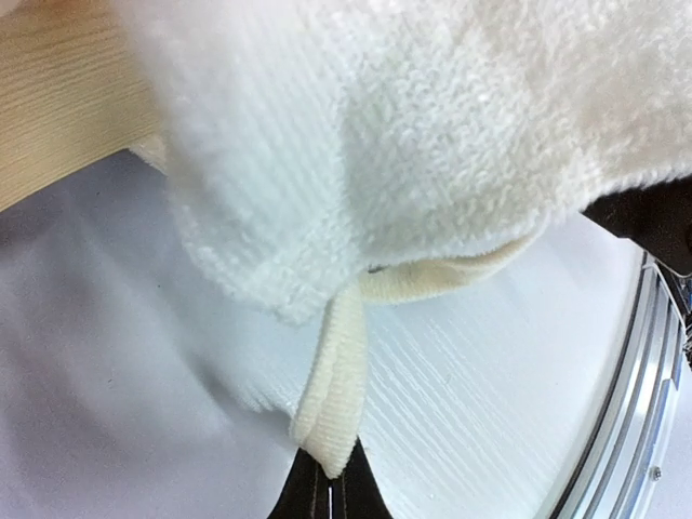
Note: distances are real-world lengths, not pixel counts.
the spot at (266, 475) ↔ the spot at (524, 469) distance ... 125 millimetres
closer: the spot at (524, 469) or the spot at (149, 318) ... the spot at (149, 318)
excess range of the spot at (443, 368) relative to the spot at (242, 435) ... 37 millimetres
